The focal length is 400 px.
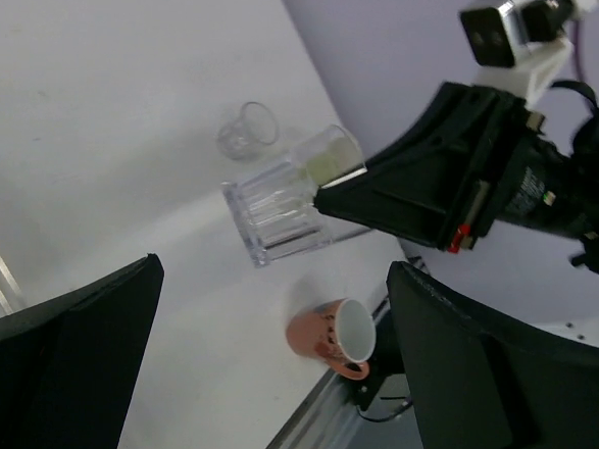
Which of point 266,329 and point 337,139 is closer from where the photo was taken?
point 337,139

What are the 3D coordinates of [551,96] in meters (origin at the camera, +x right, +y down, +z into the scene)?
(0.410, -0.209, 0.652)

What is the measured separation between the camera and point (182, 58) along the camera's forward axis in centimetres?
56.1

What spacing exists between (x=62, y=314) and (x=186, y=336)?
15.27 inches

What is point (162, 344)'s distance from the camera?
0.432 m

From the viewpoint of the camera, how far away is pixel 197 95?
56.4 cm

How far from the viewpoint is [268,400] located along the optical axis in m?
0.511

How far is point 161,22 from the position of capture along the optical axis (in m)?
0.551

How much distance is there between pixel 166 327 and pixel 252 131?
270 millimetres

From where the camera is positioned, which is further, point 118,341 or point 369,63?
point 369,63

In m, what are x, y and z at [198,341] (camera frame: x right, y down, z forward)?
(-0.118, 0.136, 0.464)

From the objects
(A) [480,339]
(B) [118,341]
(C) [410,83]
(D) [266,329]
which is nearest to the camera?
(A) [480,339]

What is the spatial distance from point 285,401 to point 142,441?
0.196 m

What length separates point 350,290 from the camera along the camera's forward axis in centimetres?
69.3

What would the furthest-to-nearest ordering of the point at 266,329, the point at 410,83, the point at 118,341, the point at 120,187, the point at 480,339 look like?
1. the point at 410,83
2. the point at 266,329
3. the point at 120,187
4. the point at 118,341
5. the point at 480,339

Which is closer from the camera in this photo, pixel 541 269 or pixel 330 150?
pixel 330 150

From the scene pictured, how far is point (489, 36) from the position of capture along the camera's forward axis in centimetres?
24.7

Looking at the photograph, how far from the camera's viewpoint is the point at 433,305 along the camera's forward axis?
105 mm

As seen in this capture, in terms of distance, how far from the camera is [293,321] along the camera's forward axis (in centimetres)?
56.3

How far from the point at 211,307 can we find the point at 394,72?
0.569m

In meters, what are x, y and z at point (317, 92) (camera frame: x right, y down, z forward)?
(0.036, -0.263, 0.793)

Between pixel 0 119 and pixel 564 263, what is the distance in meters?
0.880

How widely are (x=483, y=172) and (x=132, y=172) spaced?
37.6 centimetres
